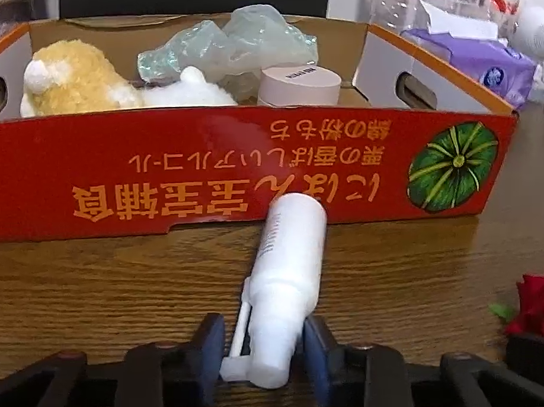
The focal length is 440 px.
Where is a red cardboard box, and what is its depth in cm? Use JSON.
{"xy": [32, 176], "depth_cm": 18.4}
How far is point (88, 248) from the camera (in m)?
0.209
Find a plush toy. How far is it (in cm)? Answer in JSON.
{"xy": [74, 87], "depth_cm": 21.3}
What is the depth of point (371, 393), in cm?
7.9
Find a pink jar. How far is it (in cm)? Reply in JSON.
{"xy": [299, 87], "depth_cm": 27.3}
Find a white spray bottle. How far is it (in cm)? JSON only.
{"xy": [287, 283], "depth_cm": 16.4}
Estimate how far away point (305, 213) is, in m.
0.201
